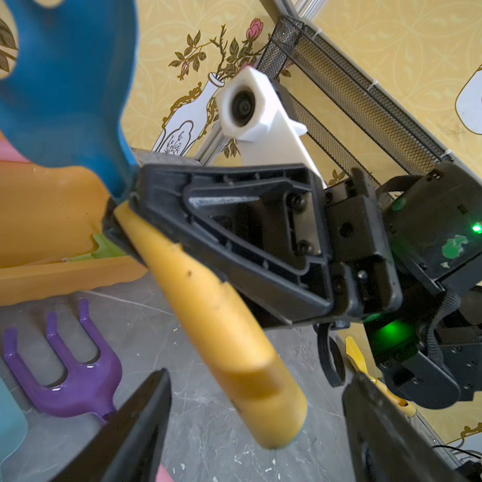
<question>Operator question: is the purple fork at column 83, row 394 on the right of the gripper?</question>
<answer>no</answer>
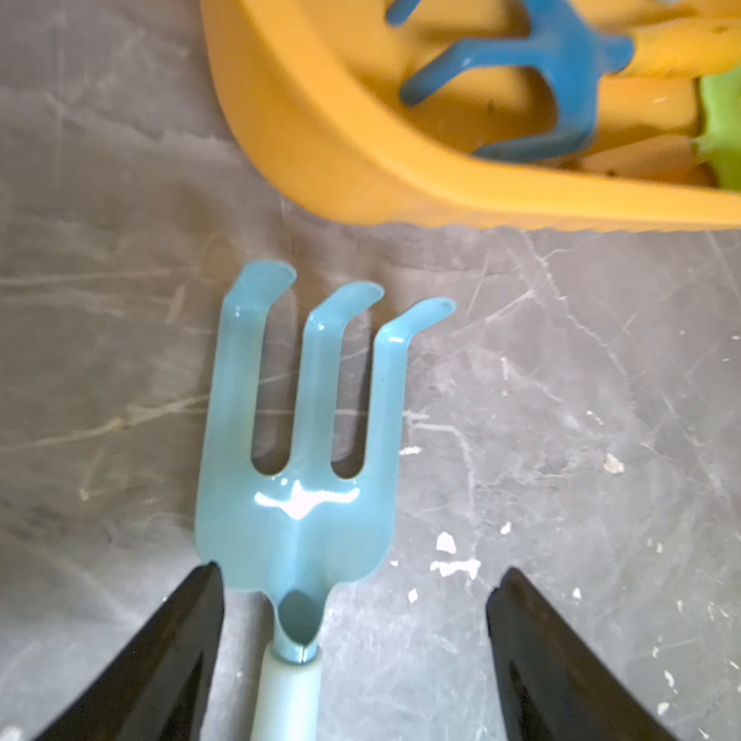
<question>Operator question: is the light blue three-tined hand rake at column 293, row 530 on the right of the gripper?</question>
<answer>no</answer>
